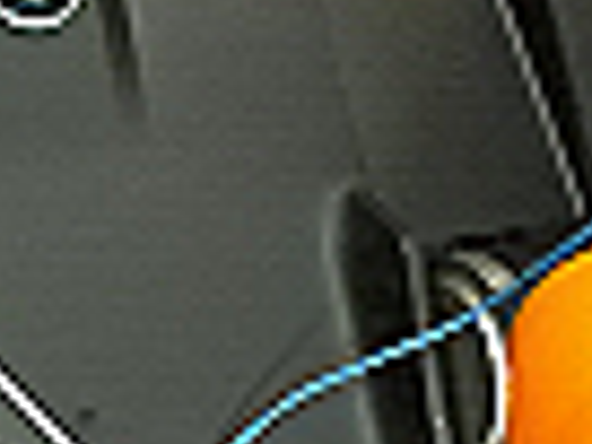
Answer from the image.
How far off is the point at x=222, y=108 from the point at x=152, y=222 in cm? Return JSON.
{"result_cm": 8.0}

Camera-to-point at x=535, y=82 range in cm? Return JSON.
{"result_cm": 59.6}

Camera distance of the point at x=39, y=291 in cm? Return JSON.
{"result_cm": 41.4}

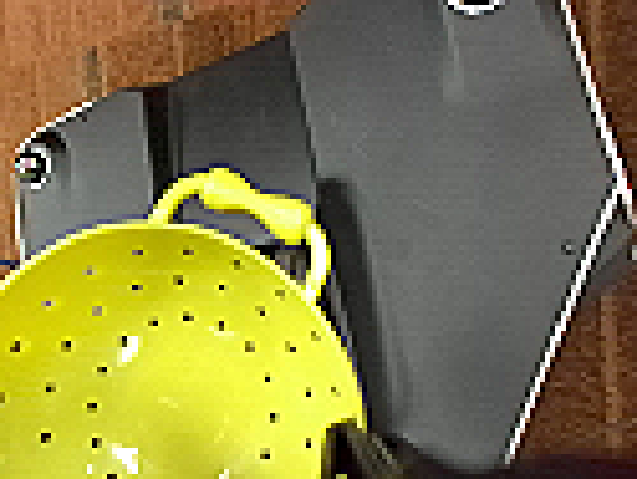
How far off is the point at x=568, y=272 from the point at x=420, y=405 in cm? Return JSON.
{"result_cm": 15.5}

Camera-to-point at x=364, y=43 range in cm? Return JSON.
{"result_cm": 42.7}

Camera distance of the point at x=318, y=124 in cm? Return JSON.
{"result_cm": 43.6}

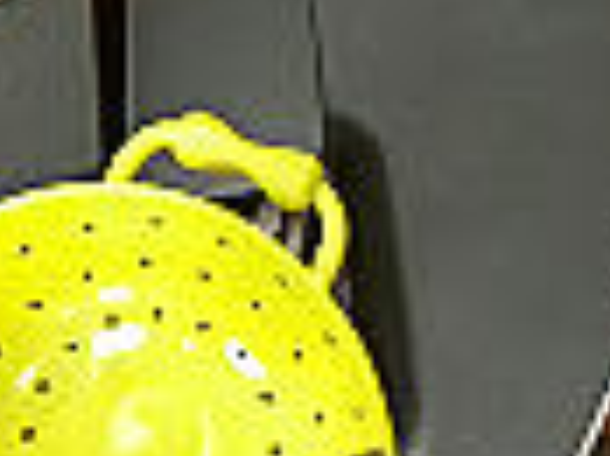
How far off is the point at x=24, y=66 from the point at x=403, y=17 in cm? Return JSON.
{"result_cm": 33.3}

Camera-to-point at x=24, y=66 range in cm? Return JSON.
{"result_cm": 54.0}

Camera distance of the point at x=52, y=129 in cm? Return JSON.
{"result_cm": 52.2}

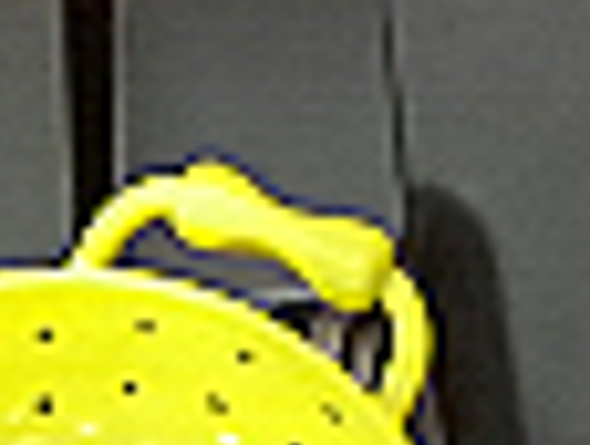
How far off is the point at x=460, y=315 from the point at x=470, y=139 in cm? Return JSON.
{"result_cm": 8.0}

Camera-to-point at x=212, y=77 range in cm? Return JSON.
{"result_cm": 54.2}

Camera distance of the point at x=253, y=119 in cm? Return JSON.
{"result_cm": 51.9}

